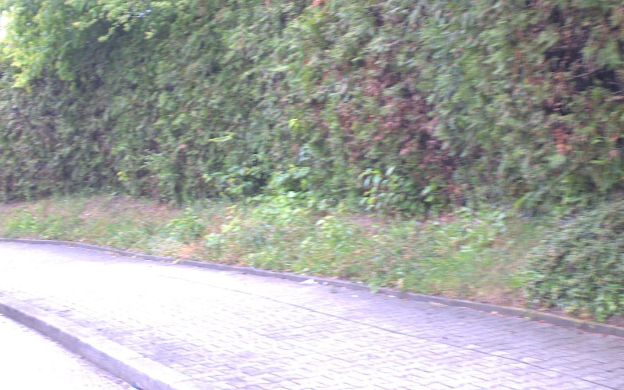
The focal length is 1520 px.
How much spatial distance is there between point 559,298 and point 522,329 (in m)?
0.33

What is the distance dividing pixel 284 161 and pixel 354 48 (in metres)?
3.13

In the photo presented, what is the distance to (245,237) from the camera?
1514 cm

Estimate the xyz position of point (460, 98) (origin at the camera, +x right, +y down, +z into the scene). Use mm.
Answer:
(1145, -743, 11712)

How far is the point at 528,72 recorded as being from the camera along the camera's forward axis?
32.9 feet

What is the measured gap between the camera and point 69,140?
2197cm

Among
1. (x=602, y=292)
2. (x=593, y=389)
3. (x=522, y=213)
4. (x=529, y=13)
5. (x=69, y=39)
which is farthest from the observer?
(x=69, y=39)

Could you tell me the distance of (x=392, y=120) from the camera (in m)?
12.9

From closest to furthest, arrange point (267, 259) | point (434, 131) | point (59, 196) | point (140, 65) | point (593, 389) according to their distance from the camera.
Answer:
1. point (593, 389)
2. point (434, 131)
3. point (267, 259)
4. point (140, 65)
5. point (59, 196)

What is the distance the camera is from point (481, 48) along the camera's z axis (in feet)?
36.2

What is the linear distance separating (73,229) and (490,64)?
1129 centimetres

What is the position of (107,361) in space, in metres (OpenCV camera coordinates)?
(-1.33, 1.07, 9.87)

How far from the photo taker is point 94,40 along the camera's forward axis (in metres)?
20.1

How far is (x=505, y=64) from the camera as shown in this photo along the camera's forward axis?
34.6 feet

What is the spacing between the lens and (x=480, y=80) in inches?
442

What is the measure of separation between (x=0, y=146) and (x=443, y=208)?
43.5 ft

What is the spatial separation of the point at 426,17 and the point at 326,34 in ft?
5.85

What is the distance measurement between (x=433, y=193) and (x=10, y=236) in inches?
461

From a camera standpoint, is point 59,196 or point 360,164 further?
point 59,196

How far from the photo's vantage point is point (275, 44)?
15.9m

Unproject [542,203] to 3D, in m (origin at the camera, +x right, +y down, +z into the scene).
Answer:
(1.71, 0.06, 11.26)

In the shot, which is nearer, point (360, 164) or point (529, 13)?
point (529, 13)
